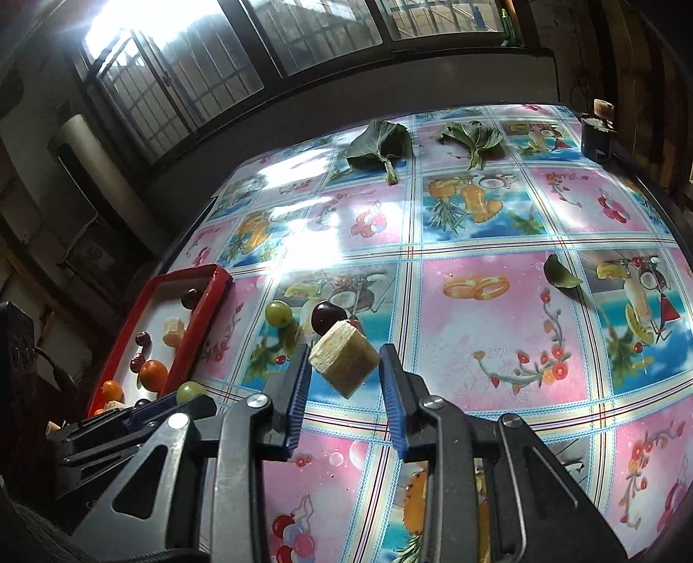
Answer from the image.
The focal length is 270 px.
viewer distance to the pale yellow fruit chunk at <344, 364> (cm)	10.8
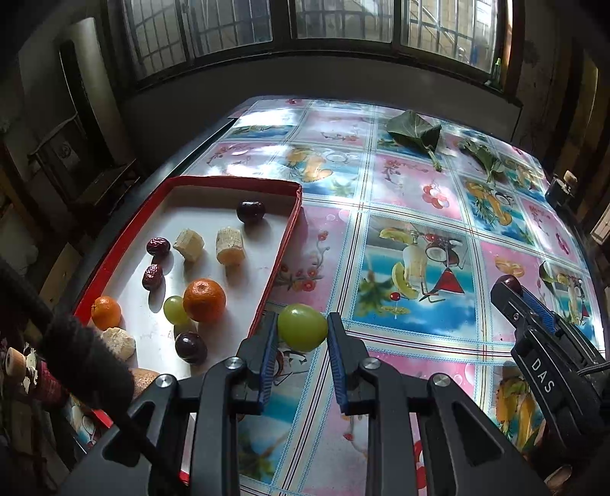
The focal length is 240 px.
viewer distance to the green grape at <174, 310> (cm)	17.4
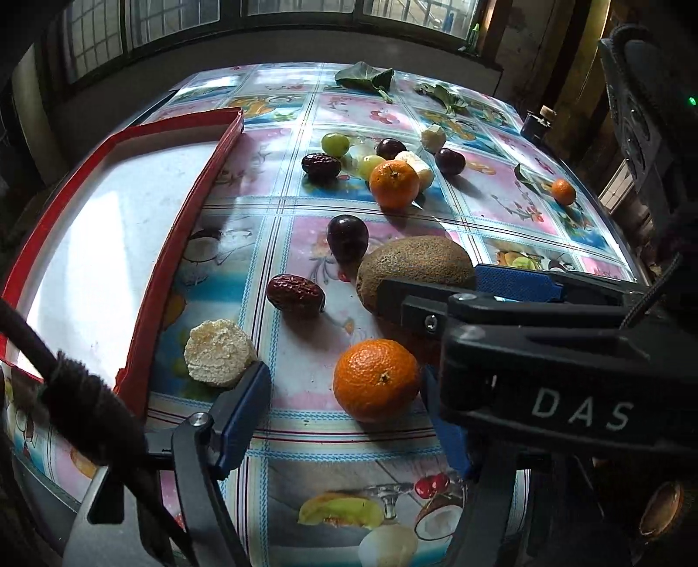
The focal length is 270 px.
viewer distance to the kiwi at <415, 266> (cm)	11.9
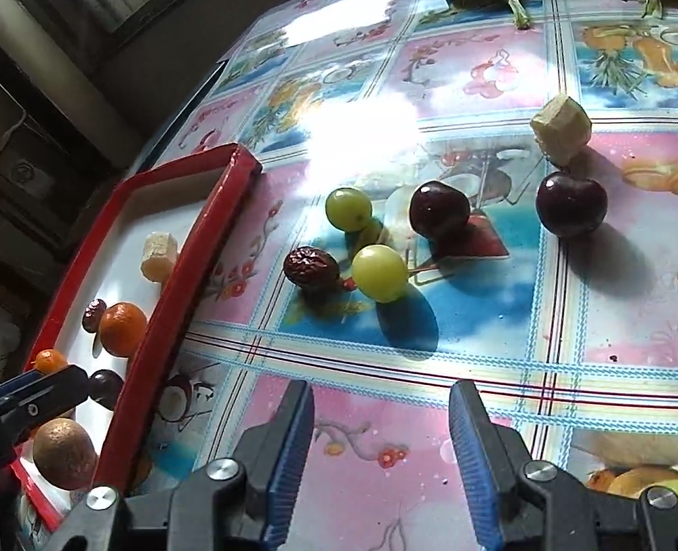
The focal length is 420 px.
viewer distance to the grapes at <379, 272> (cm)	17.6
